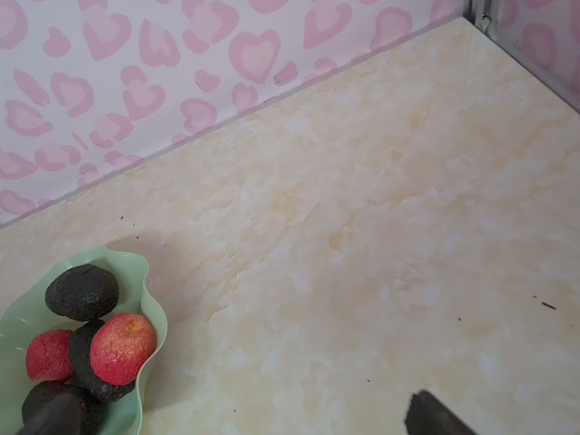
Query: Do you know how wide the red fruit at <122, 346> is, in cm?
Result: Roughly 4.8 centimetres.
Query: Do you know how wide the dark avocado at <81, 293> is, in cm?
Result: Roughly 5.0 centimetres.
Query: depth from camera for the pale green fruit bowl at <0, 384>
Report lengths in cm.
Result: The pale green fruit bowl at <0, 384> sits about 35.3 centimetres away.
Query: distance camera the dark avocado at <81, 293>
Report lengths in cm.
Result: Depth: 32.7 centimetres.
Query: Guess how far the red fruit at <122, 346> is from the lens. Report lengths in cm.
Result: Estimated at 29.2 centimetres.
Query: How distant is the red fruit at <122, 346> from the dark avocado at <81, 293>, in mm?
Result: They're about 71 millimetres apart.
